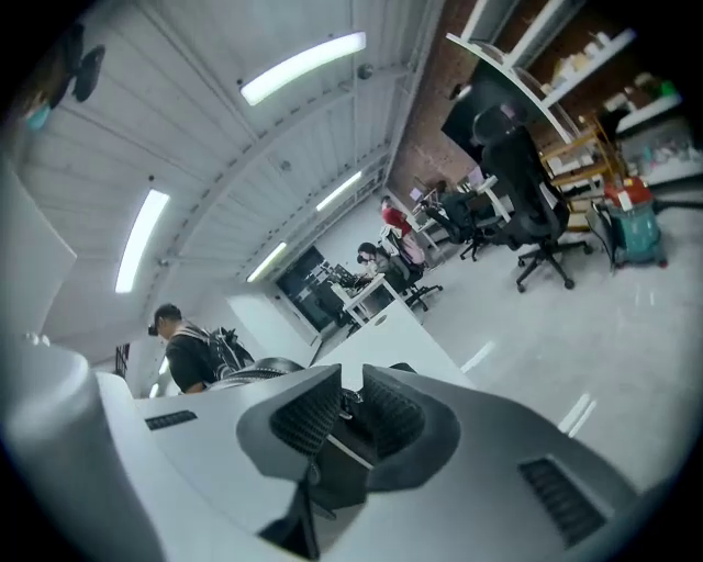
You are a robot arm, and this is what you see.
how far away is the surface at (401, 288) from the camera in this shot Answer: approx. 79.3 inches
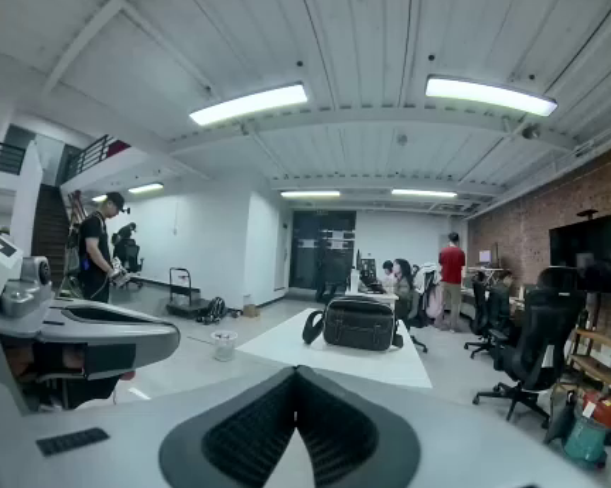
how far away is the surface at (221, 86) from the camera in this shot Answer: approx. 73.4 inches
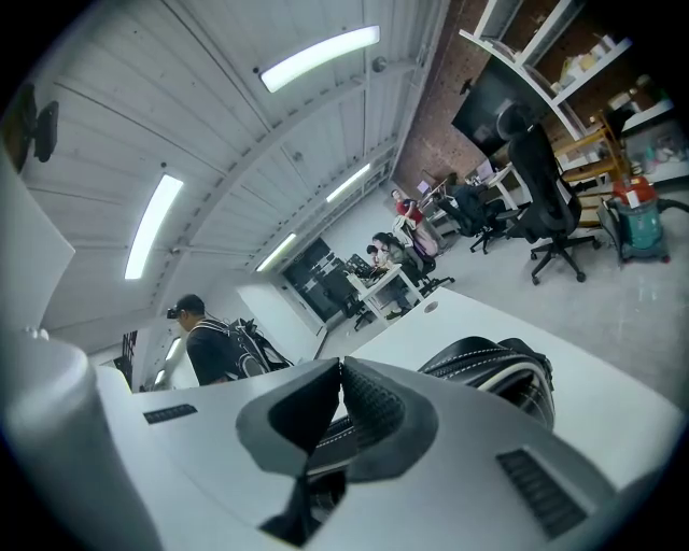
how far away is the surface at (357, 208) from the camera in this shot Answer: approx. 165.3 inches
